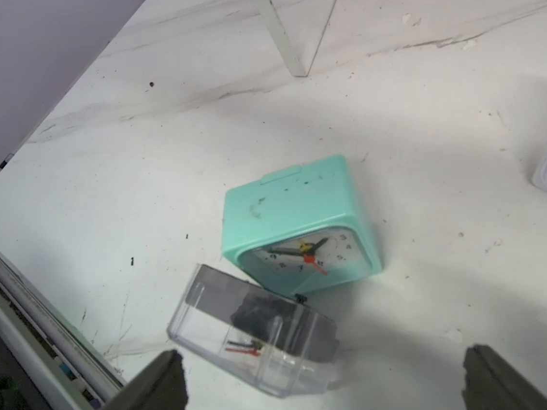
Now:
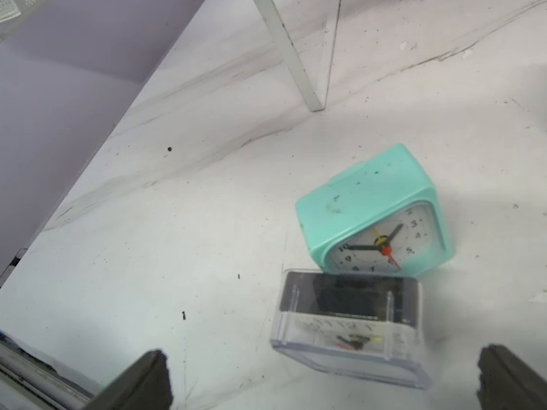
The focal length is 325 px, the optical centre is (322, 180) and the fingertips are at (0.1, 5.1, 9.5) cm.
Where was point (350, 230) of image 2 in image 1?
[265, 240]
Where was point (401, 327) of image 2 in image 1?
[279, 353]
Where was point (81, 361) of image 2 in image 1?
[41, 280]
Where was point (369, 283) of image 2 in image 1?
[264, 301]
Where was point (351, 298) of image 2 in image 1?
[244, 312]
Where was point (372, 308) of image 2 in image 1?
[259, 327]
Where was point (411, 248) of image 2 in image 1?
[343, 256]
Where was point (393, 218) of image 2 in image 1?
[313, 234]
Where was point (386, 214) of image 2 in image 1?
[302, 232]
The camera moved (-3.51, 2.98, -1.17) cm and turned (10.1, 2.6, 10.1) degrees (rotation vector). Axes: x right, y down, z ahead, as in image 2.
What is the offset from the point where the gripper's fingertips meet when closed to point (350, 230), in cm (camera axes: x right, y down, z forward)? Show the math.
Same point in image 1: (265, 240)
Lens distortion: small
Corrected for the turn = (265, 240) rotated by (-10.1, -2.6, -10.1) degrees = (264, 314)
Parallax in x = 264 - 350 = -86 px
Pixels from centre = 264 - 322 = -58 px
Depth = (focal length · move right - pixels from centre · move ahead) / parallax = (325 · (-3.51) - (-58) · (-1.17)) / (-86) = (-1140.75 - 67.86) / (-86) = -1208.61 / (-86) = 14.1 cm
Right of the camera ≈ 1.2 cm
Down from the camera ≈ 2.0 cm
Offset = (right, down, depth) - fingertips = (1.2, 2.0, 14.1) - (0.1, 5.1, 9.5) = (1.1, -3.1, 4.6) cm
If I closed now, would that point be between the fingertips? no
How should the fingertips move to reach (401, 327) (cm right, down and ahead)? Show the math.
Same point in image 1: (279, 353)
Lens distortion: small
Corrected for the turn = (279, 353) rotated by (-10.1, -2.6, -10.1) degrees = (298, 443)
Parallax in y = 443 - 327 = 116 px
Pixels from centre = 443 - 180 = 263 px
Depth = (focal length · move down - pixels from centre · move ahead) / parallax = (325 · 2.98 - 263 · (-1.17)) / 116 = (968.5 - (-307.71)) / 116 = 1276.21 / 116 = 11.0 cm
Right of the camera ≈ 2.7 cm
Down from the camera ≈ 4.7 cm
Offset = (right, down, depth) - fingertips = (2.7, 4.7, 11.0) - (0.1, 5.1, 9.5) = (2.6, -0.4, 1.5) cm
If I closed now, would that point be between the fingertips? no
